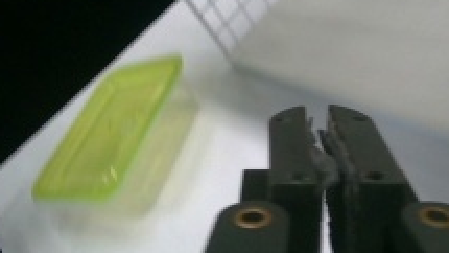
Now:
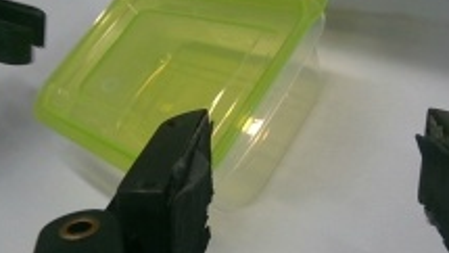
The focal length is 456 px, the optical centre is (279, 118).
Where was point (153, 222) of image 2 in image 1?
on the gripper
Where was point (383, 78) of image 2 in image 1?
hidden
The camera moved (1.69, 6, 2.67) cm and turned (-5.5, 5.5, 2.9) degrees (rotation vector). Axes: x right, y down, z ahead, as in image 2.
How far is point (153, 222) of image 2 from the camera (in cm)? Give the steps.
Match in image 1: it moves with the camera, so can't triangulate
Depth by eye ≈ 7.1 cm
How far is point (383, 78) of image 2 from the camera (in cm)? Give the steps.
Match in image 1: hidden, so can't triangulate
Depth by eye ≈ 22.2 cm
